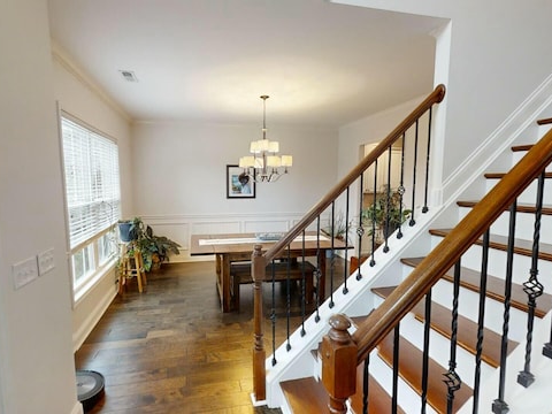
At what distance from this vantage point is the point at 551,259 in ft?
5.07

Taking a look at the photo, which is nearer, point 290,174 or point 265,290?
point 265,290

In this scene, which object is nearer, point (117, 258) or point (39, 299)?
point (39, 299)

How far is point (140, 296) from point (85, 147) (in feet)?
6.41

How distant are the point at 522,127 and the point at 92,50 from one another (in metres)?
3.34

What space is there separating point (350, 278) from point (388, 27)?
1.81 metres

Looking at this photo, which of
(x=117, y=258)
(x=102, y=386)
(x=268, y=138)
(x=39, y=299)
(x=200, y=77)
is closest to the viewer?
(x=39, y=299)

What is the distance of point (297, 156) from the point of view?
5.97 m

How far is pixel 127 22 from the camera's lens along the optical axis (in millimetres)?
1919

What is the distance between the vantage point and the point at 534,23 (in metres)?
2.30

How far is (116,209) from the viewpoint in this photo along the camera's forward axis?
4.16m

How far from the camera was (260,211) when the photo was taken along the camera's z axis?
229 inches

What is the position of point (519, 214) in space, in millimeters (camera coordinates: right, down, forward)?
(1490, 46, 2003)

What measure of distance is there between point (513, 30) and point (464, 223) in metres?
2.16

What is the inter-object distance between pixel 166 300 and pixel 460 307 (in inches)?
121

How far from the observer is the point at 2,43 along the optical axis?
3.72 ft

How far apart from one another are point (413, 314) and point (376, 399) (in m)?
0.49

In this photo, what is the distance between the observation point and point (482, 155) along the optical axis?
232 cm

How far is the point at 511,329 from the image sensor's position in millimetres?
1479

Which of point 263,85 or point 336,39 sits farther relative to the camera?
point 263,85

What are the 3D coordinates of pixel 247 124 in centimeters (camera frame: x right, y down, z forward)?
(-55, -153, 548)

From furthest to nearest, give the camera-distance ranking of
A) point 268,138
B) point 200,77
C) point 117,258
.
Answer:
point 268,138 → point 117,258 → point 200,77

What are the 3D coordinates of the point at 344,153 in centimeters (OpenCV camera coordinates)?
(131, -105, 601)
